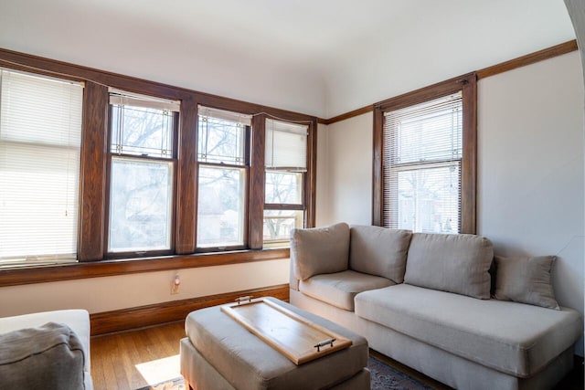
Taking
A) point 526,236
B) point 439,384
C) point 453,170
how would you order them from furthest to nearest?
point 453,170
point 526,236
point 439,384

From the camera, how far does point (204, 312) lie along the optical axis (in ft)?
6.57

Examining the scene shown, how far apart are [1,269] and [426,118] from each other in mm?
3944

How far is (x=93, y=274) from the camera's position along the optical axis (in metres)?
2.72

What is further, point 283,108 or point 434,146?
point 283,108

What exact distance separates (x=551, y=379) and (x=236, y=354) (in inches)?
73.8

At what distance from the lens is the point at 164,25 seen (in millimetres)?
3000

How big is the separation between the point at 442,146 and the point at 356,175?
111cm

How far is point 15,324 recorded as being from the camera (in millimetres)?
1612

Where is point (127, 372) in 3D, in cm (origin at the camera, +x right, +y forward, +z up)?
(-115, 216, -123)

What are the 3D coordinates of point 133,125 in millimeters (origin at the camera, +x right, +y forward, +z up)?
(-1539, 3014, 674)

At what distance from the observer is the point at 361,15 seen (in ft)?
9.57

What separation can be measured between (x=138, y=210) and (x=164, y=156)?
0.59 metres

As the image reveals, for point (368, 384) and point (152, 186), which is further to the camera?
point (152, 186)

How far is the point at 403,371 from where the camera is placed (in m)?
2.18

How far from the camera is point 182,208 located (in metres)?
3.19

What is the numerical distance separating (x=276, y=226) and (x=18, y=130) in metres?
2.63

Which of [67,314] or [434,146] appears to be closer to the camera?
[67,314]

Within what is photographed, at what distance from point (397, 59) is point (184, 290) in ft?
10.9

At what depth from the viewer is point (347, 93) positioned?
401 cm

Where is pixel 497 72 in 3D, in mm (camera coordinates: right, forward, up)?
(1718, 2600, 1025)

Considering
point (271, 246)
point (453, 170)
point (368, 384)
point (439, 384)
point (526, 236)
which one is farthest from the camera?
point (271, 246)

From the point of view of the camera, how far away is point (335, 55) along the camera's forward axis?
12.2 feet
